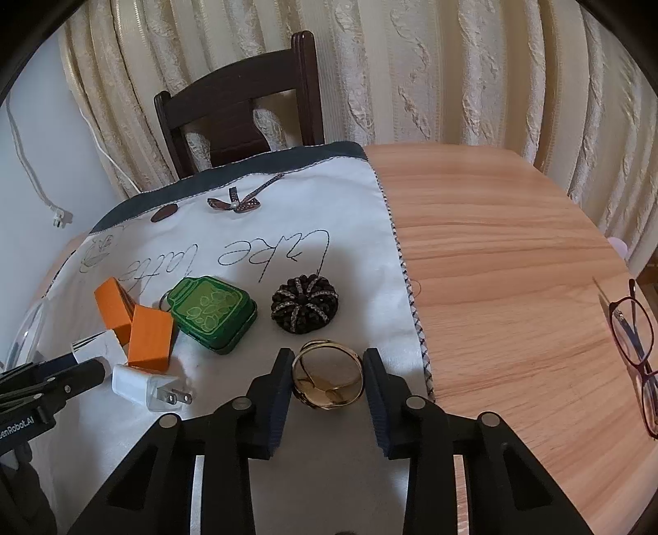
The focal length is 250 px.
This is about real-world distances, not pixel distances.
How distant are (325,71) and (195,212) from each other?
0.348 meters

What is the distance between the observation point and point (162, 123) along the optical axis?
41.3 centimetres

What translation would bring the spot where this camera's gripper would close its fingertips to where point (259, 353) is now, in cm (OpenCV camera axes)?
(-4.3, 0.1, 1.3)

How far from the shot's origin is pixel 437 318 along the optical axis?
14.4cm

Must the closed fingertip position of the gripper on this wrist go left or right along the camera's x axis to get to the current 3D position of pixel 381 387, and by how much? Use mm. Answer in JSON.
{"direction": "right", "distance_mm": 18}

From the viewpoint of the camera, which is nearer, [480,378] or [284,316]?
[480,378]

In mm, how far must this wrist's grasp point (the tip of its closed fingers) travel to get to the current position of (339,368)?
16

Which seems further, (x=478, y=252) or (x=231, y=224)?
(x=231, y=224)

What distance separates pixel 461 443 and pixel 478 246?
163 millimetres

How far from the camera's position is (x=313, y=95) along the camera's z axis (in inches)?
13.59

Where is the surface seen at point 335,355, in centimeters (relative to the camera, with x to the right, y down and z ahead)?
(0.2, 3.0, 11.6)

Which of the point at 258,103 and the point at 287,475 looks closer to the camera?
the point at 287,475

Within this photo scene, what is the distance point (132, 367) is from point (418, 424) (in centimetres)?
15.7

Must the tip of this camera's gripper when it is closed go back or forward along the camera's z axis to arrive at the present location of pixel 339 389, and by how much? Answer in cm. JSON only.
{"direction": "back", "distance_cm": 2.1}

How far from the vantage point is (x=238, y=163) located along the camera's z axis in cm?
36.9

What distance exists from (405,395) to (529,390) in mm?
89

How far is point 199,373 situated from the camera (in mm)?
138

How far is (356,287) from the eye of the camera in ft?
0.537

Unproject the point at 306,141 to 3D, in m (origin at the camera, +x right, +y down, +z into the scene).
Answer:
(-0.043, -0.267, 0.400)

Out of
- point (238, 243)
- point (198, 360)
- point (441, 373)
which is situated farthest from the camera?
point (238, 243)

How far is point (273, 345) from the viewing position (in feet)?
0.476

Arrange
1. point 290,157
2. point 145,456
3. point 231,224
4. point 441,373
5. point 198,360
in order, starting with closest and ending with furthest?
point 145,456
point 441,373
point 198,360
point 231,224
point 290,157

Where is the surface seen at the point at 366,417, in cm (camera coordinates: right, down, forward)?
(1.7, 6.1, 11.0)

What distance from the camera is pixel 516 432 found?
0.295ft

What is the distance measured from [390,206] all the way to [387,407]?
7.57 inches

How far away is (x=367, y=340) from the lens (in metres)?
0.138

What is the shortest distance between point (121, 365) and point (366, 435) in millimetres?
152
